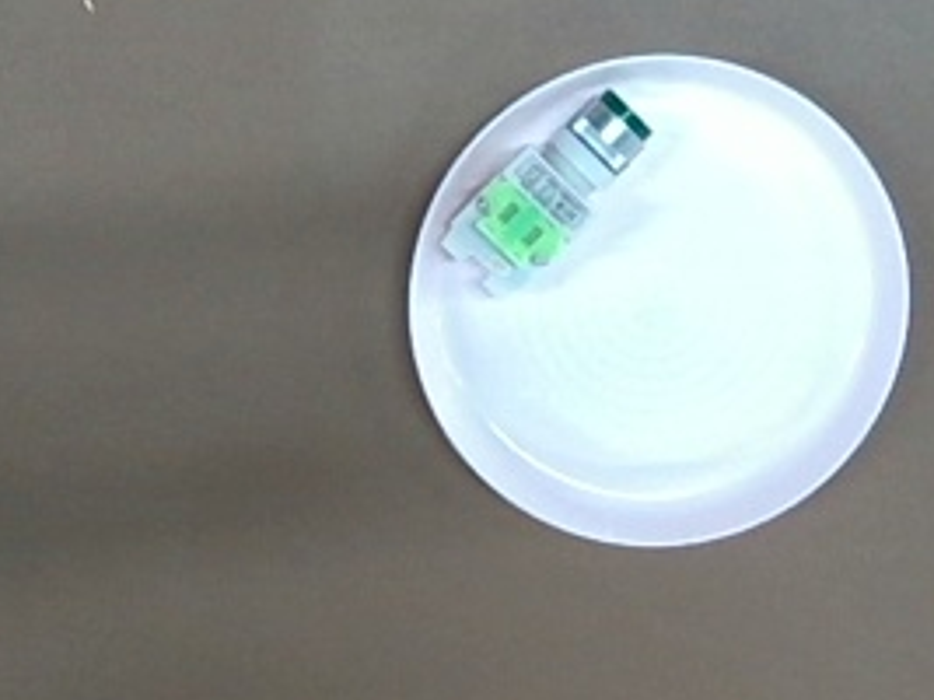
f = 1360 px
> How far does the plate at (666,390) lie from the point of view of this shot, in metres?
I'd estimate 0.519 metres.
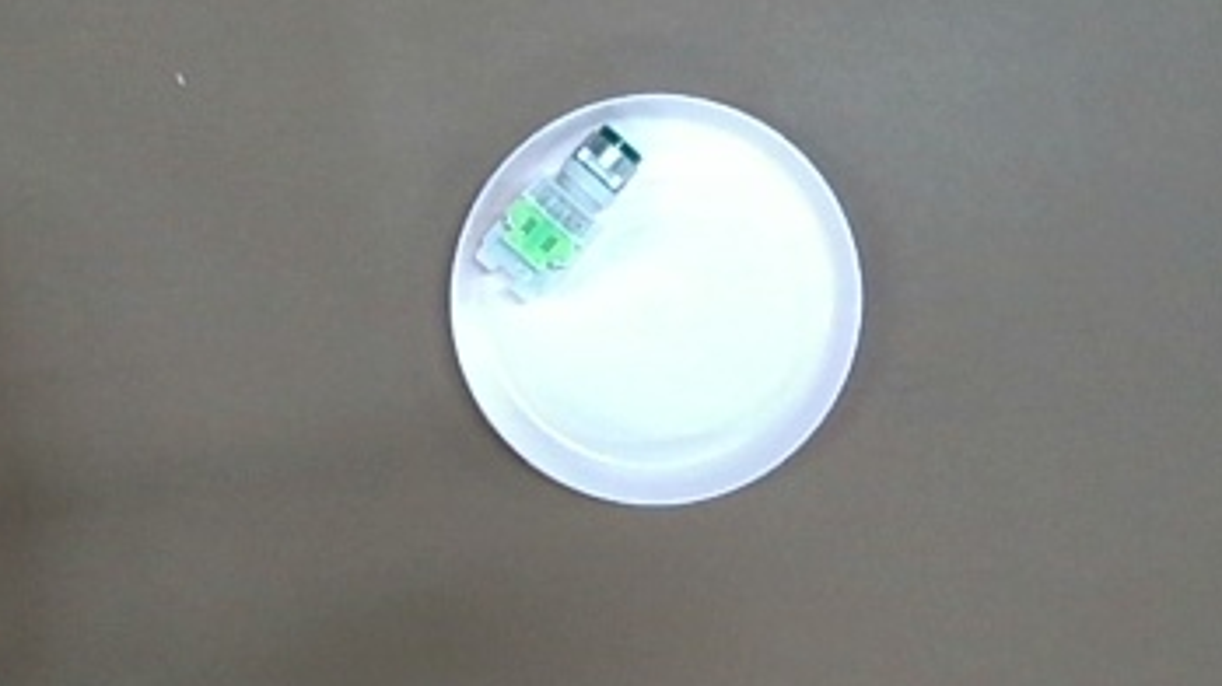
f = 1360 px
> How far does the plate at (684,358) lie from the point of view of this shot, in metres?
I'd estimate 0.621 metres.
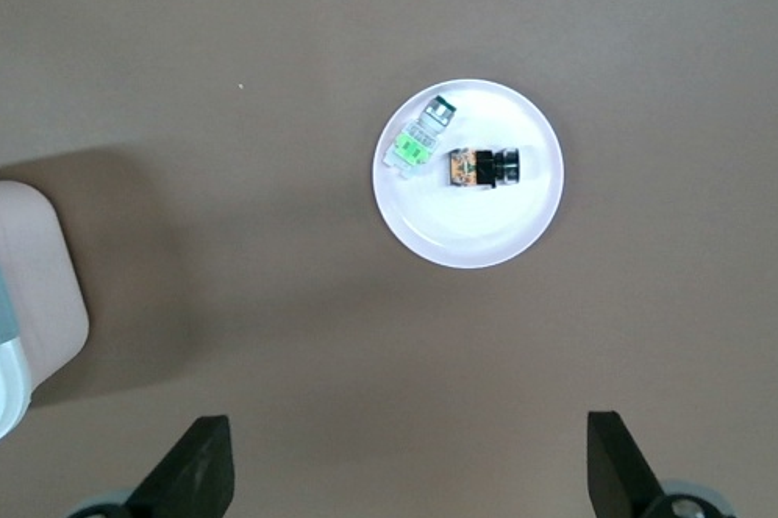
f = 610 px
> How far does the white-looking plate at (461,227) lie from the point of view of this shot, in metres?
I'd estimate 0.606 metres.
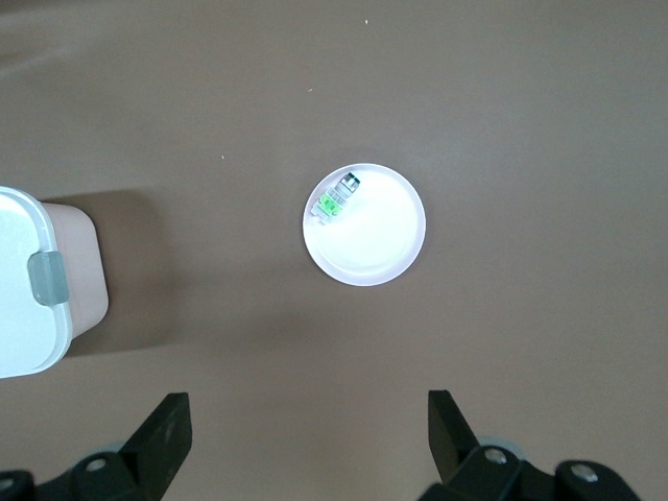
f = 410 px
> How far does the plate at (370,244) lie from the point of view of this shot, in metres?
I'd estimate 0.621 metres.
